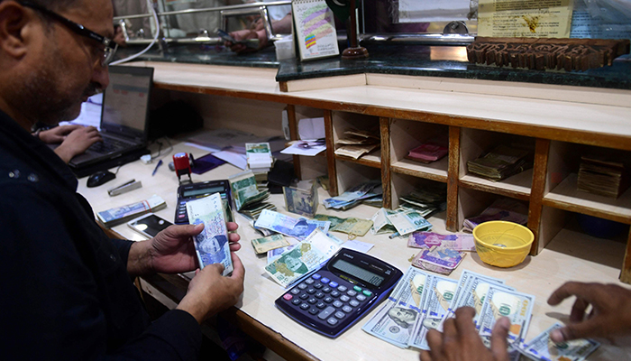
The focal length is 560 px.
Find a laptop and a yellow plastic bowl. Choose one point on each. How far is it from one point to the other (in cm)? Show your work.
Laptop: at (120, 121), depth ≈ 177.4 cm
Yellow plastic bowl: at (502, 243), depth ≈ 100.9 cm
Difference across the image ≈ 99.6 cm
Depth difference = 177.4 - 100.9 = 76.5 cm
Straight-line distance = √(difference across the image² + depth difference²) = √(99.6² + 76.5²) = 125.6 cm
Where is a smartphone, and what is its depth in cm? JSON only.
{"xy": [149, 225], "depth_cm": 122.8}
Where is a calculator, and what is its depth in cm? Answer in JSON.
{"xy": [339, 292], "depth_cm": 93.7}
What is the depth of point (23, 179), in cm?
73.4
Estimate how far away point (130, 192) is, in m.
1.433
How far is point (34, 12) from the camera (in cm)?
73.9
